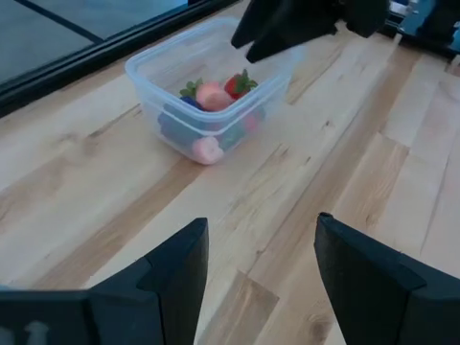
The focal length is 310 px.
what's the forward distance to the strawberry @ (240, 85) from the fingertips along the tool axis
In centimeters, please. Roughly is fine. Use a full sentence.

The approach depth from the fingertips to the strawberry @ (240, 85) is about 31 cm.

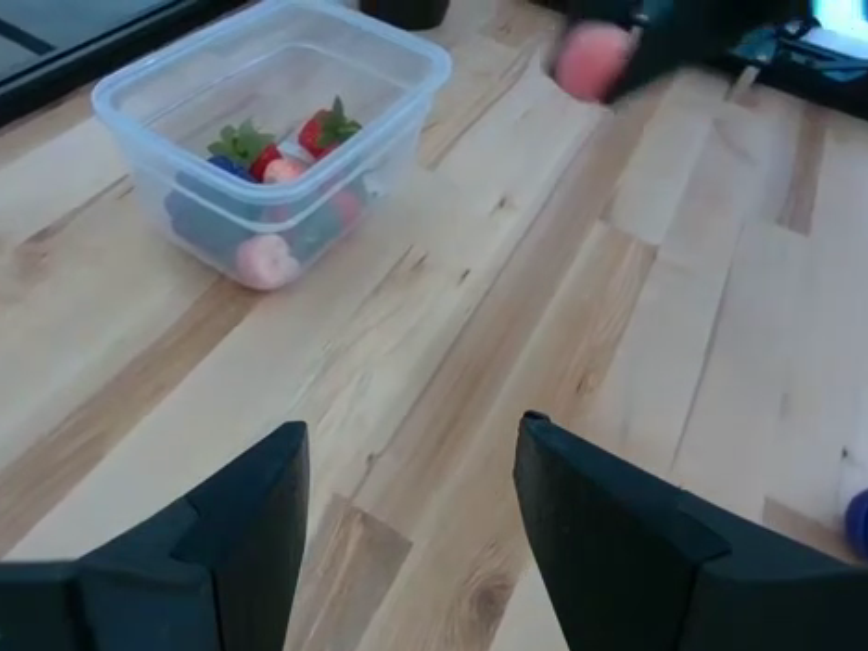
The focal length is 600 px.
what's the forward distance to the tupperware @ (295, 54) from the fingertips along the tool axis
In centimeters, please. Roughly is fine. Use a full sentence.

The approach depth from the fingertips to the tupperware @ (295, 54) is about 32 cm.

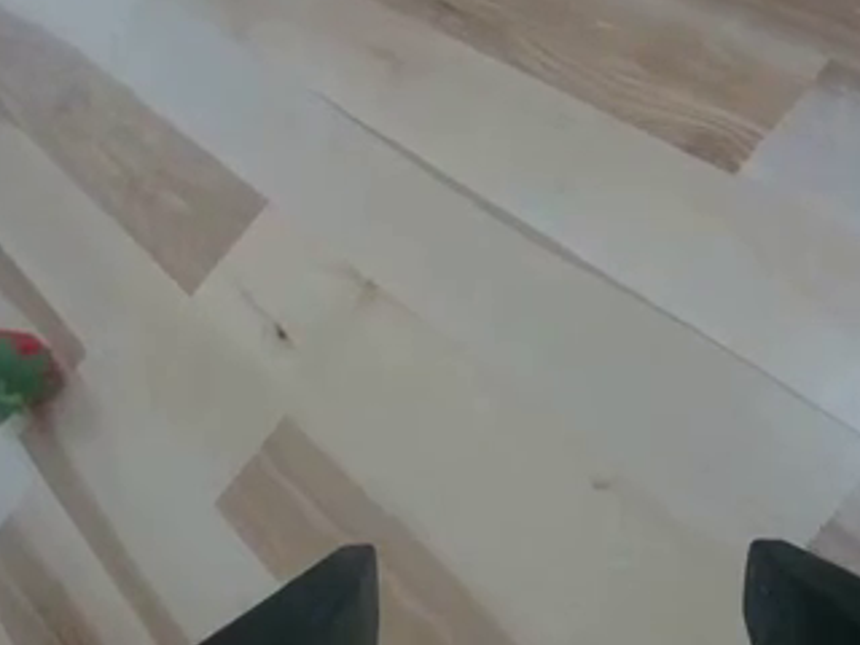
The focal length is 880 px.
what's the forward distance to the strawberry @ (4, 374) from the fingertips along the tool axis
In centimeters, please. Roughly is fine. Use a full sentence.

The approach depth from the fingertips to the strawberry @ (4, 374) is about 21 cm.

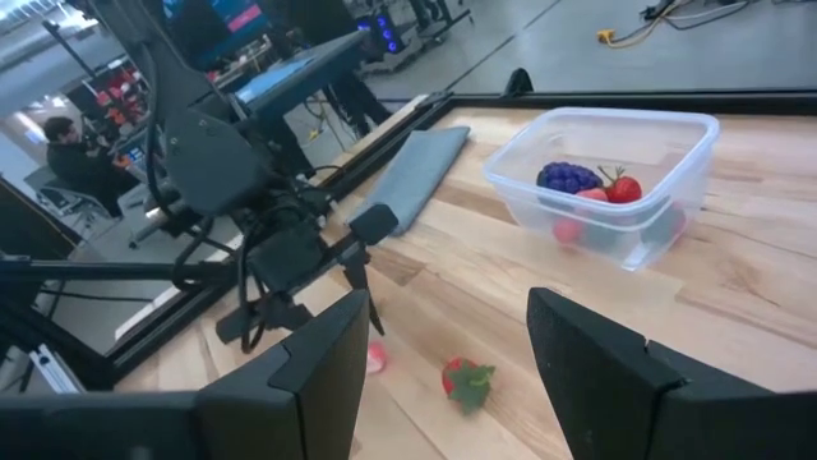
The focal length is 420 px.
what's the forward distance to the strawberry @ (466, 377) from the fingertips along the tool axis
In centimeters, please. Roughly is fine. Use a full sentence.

The approach depth from the fingertips to the strawberry @ (466, 377) is about 16 cm.

